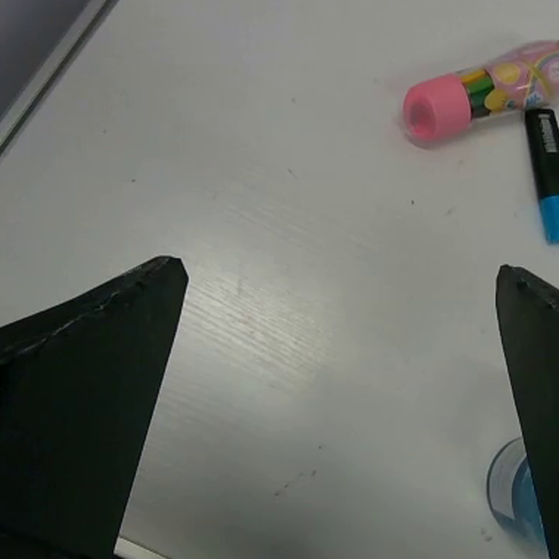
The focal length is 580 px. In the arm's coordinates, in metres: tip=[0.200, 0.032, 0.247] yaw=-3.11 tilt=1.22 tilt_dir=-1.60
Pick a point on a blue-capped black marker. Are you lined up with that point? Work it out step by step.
Blue-capped black marker: at (547, 157)
Spot straight below the gripper: (284, 354)
Gap right in the image ≈ 0.186 m
Gap up in the image ≈ 0.146 m
Image right, in the arm's axes = (cos(yaw), sin(yaw)) = (cos(-3.11), sin(-3.11)) = (-1.000, -0.032)
Image up, in the arm's axes = (-sin(yaw), cos(yaw)) = (0.032, -1.000)
Move = gap right × image right + gap up × image up = 0.186 × (-1.000, -0.032) + 0.146 × (0.032, -1.000) = (-0.181, -0.152) m
Goal = tip + move = (0.200, 0.032) + (-0.181, -0.152) = (0.019, -0.120) m
Distance to move = √((-0.181)² + (-0.152)²) = 0.236 m
Lined up (within 0.02 m)? 0.236 ≥ 0.02, so no
